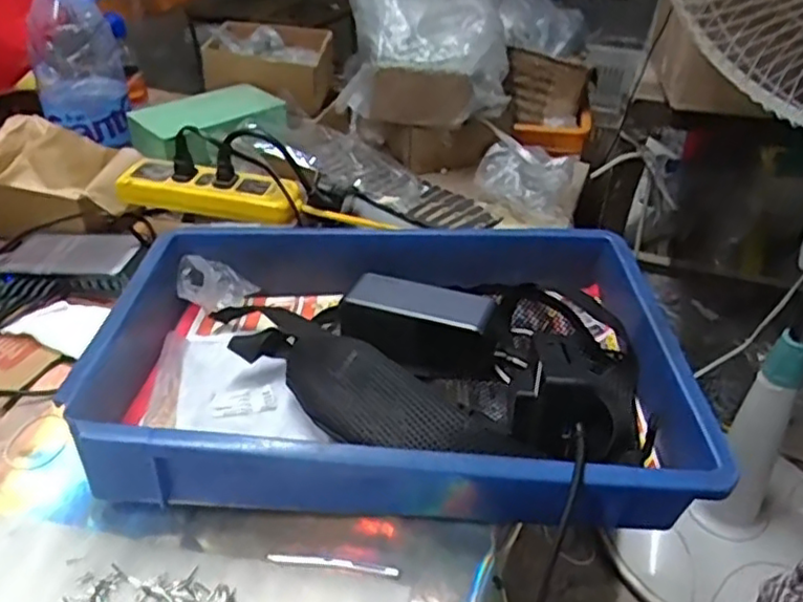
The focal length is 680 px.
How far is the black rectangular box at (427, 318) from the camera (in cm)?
58.8
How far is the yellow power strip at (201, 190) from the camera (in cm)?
68.9
